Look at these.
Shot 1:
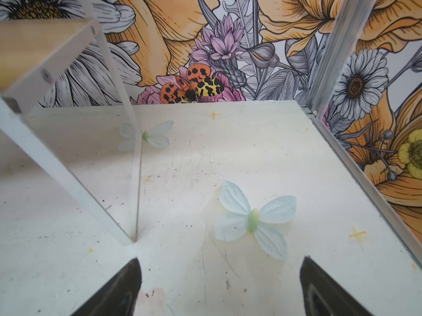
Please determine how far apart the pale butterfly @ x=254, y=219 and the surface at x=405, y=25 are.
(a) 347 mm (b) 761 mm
(a) 347 mm
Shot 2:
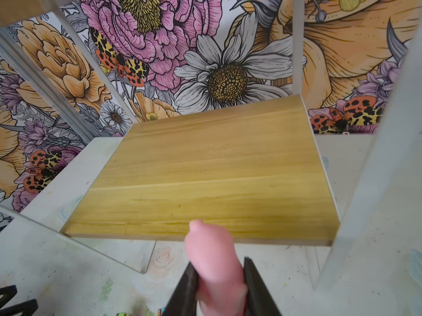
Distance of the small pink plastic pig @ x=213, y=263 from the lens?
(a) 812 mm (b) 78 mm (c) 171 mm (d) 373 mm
(b) 78 mm
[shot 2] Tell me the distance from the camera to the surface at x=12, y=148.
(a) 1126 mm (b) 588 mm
(b) 588 mm
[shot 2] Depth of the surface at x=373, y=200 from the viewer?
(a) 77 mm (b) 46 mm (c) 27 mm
(a) 77 mm
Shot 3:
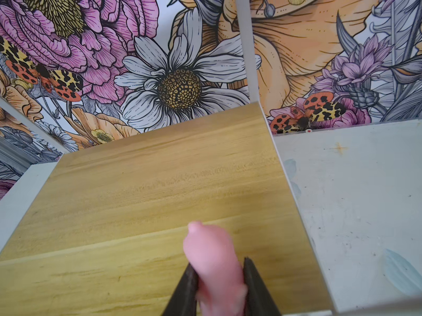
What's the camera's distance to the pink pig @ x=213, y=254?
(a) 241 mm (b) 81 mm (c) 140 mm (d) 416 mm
(b) 81 mm
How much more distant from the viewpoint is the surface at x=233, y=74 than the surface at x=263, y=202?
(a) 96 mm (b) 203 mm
(b) 203 mm
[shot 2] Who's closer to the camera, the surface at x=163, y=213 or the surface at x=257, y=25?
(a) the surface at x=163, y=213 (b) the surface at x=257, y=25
(a) the surface at x=163, y=213
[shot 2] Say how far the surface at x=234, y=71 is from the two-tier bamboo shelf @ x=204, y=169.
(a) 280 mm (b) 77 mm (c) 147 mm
(a) 280 mm
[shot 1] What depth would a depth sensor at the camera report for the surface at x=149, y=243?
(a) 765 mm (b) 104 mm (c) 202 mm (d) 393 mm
(c) 202 mm
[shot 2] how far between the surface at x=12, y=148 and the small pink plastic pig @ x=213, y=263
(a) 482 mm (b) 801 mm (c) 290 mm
(b) 801 mm
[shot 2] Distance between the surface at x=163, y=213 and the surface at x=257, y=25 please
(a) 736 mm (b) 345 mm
(b) 345 mm
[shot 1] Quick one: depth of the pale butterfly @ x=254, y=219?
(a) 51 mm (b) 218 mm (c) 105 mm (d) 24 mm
(b) 218 mm
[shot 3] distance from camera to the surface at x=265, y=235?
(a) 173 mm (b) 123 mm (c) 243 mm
(b) 123 mm
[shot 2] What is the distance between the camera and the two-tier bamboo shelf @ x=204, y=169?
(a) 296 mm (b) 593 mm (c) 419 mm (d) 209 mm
(d) 209 mm
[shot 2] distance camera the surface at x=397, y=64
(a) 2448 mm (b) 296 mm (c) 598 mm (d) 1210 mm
(b) 296 mm
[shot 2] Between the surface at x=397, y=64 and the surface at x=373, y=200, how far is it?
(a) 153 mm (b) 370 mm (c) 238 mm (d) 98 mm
(b) 370 mm
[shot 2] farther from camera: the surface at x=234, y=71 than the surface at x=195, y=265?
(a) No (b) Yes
(b) Yes
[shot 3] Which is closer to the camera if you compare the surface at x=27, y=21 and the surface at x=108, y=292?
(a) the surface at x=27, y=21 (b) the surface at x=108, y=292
(b) the surface at x=108, y=292
